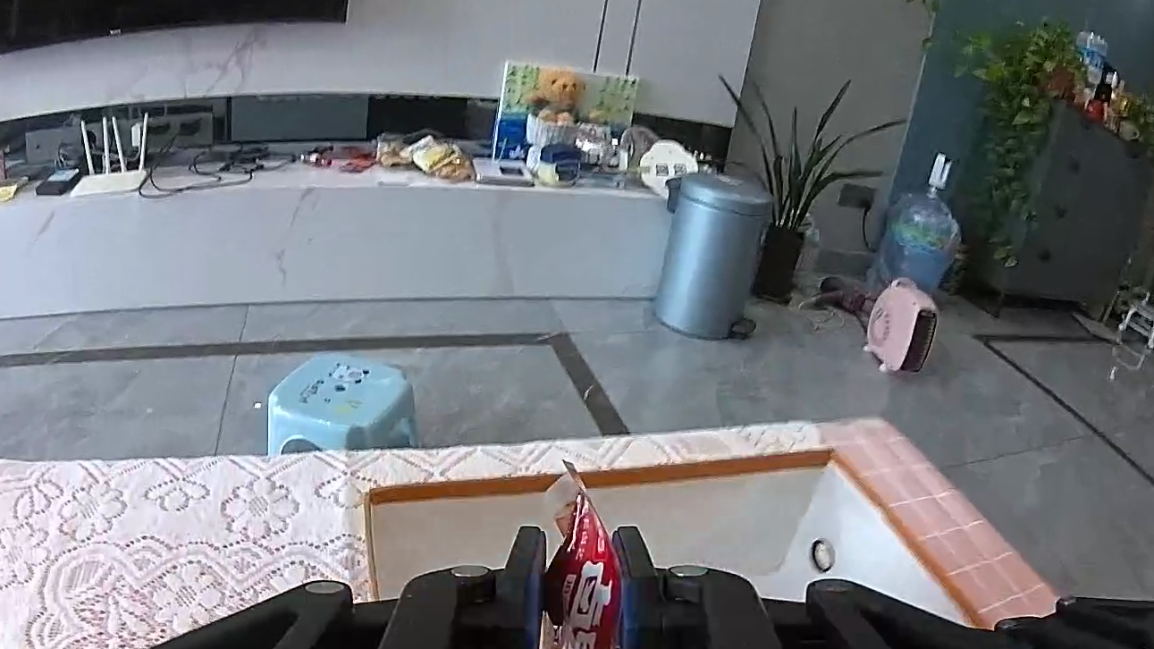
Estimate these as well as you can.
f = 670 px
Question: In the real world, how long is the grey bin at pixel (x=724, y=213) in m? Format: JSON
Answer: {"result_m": 0.4}

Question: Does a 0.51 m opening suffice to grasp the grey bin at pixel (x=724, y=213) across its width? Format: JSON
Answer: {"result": true}

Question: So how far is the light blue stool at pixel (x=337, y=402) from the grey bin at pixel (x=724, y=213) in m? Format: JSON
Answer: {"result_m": 1.0}

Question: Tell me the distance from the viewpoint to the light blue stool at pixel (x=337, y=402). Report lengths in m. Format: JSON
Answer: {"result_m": 1.0}

